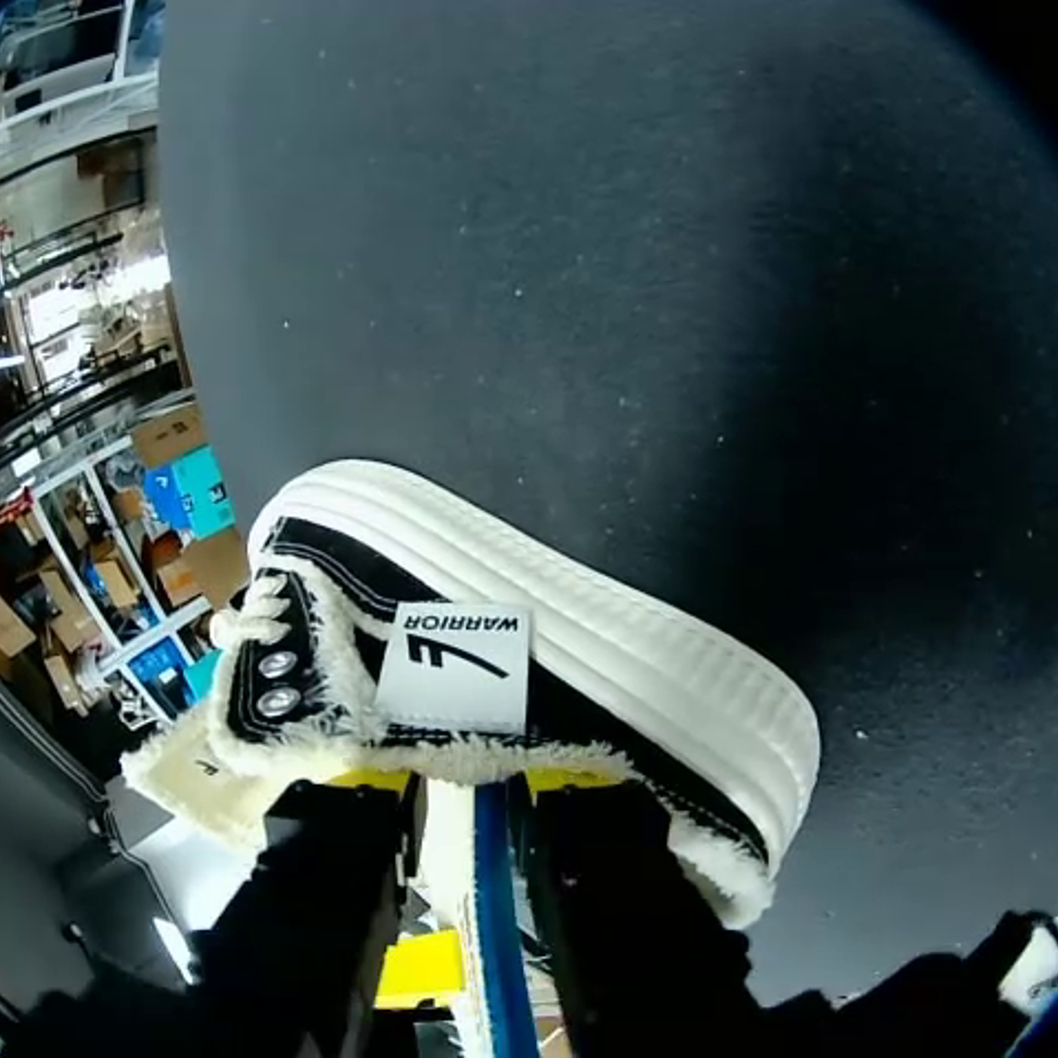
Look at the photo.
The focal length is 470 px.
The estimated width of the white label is 3.4 cm.
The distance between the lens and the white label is 10.6 cm.
